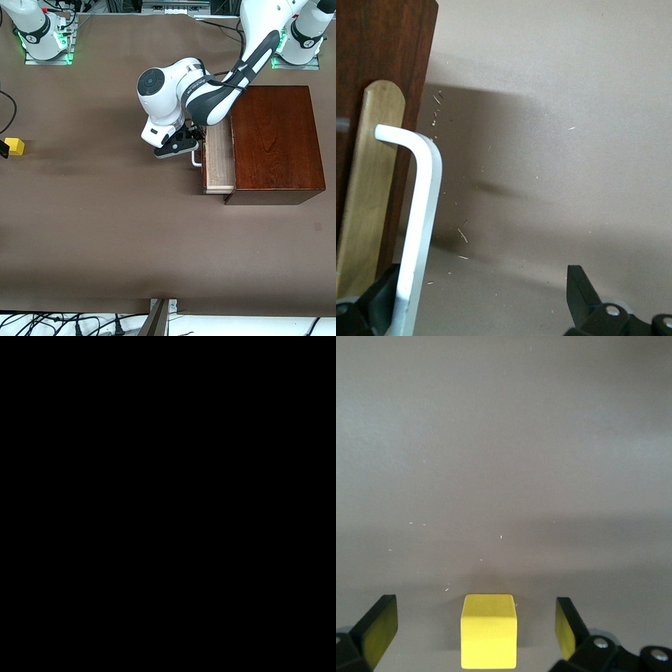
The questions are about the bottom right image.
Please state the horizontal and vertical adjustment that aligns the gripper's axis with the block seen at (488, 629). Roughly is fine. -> Move 5 mm to the right and 55 mm down.
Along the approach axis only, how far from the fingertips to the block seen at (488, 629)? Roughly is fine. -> About 63 mm along the axis.
